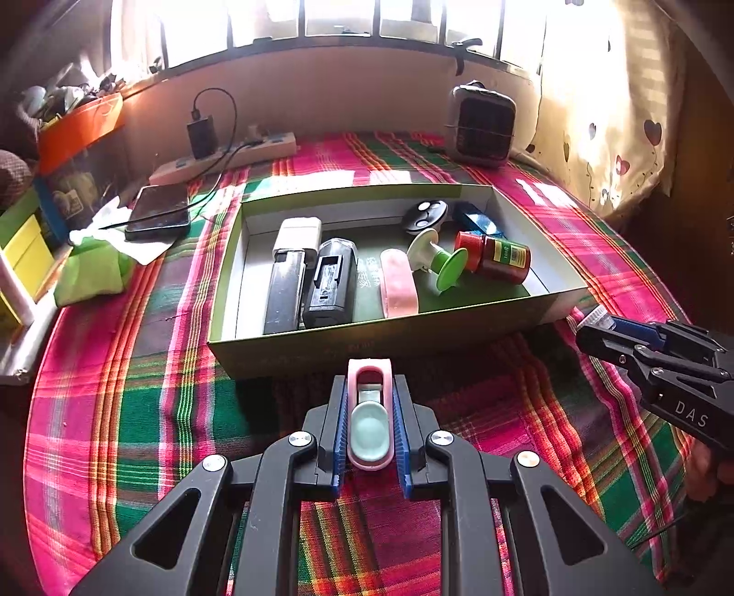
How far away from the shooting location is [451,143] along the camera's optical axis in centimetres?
37.6

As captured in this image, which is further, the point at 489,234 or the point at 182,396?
the point at 489,234

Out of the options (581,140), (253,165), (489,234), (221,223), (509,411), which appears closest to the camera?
(509,411)

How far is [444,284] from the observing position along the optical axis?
184mm

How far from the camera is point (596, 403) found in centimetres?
13.5

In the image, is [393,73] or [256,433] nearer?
[256,433]

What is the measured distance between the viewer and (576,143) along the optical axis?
41.5 centimetres

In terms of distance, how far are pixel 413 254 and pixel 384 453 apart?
0.424 ft

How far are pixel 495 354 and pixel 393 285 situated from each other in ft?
0.25

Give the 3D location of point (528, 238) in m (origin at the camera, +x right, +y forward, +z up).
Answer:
(0.142, 0.214, 0.064)

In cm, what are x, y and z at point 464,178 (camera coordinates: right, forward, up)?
(13.8, 34.9, 18.8)

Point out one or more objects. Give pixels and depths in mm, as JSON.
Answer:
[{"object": "green-ended spool", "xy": [438, 262], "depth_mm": 180}, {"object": "plaid cloth", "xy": [138, 413], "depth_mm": 123}, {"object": "pink clip case", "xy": [369, 415], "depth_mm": 103}, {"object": "red bottle", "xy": [498, 258], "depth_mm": 182}]

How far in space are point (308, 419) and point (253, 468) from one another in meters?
0.03

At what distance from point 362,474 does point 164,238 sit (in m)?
0.27

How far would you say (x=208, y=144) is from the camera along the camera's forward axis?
34.7cm

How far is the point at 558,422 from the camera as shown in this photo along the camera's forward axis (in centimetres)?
13.0

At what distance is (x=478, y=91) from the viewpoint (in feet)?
1.01

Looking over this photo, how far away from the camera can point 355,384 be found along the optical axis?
11.2 centimetres
